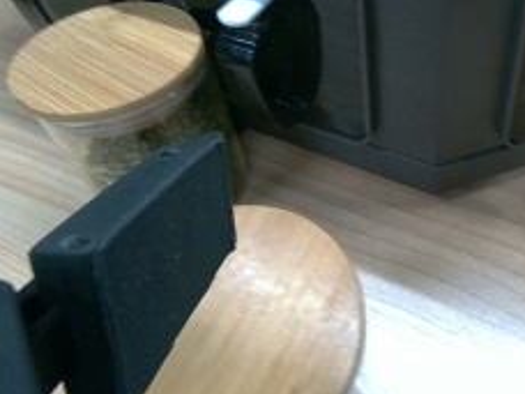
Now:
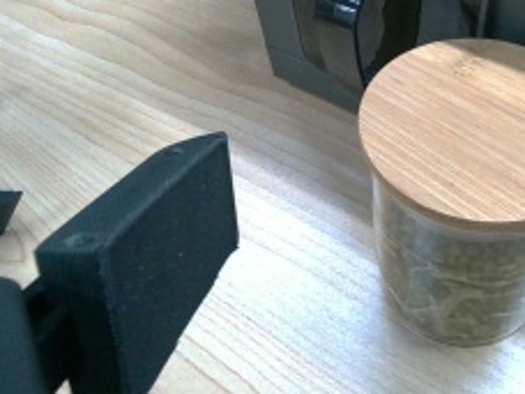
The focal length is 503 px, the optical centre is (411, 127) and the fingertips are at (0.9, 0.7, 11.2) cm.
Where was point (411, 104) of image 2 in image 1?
[57, 48]
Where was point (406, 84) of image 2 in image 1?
[60, 35]
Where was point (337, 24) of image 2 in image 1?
out of view
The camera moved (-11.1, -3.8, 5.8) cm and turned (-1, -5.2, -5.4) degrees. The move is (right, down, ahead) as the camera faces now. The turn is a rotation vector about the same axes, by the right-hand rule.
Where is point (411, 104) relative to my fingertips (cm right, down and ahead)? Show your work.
In image 1: (57, 48)
Lens distortion: small
Corrected for the turn = (57, 48) rotated by (1, 5.2, 5.4) degrees = (129, 14)
Parallax in x = 129 − 411 = -282 px
Pixels from centre = 129 − 411 = -282 px
Depth = (focal length × move right − pixels from centre × move ahead) / parallax = (503 × (-11.1) − (-282) × 5.8) / (-282) = (-5583.3 − (-1635.6)) / (-282) = -3947.7 / (-282) = 14.0 cm
Right of the camera = (x − centre x) × depth / focal length = (411 − 411) × 14.0 / 503 = 0.0 cm
Down from the camera = (y − centre y) × depth / focal length = (104 − 127) × 14.0 / 503 = -0.6 cm
From the fingertips = (right, down, depth) − fingertips = (0.0, -0.6, 14.0) − (0.9, 0.7, 11.2) = (-0.9, -1.3, 2.8) cm
Between the fingers? no
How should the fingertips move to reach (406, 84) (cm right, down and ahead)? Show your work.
In image 1: (60, 35)
Lens distortion: small
Corrected for the turn = (60, 35) rotated by (1, 5.2, 5.4) degrees = (133, 2)
Parallax in x = 133 − 406 = -273 px
Pixels from centre = 133 − 411 = -278 px
Depth = (focal length × move right − pixels from centre × move ahead) / parallax = (503 × (-11.1) − (-278) × 5.8) / (-273) = (-5583.3 − (-1612.4)) / (-273) = -3970.9 / (-273) = 14.5 cm
Right of the camera = (x − centre x) × depth / focal length = (406 − 411) × 14.5 / 503 = -0.1 cm
Down from the camera = (y − centre y) × depth / focal length = (84 − 127) × 14.5 / 503 = -1.2 cm
From the fingertips = (right, down, depth) − fingertips = (-0.1, -1.2, 14.5) − (0.9, 0.7, 11.2) = (-1.0, -1.9, 3.3) cm
Between the fingers? no
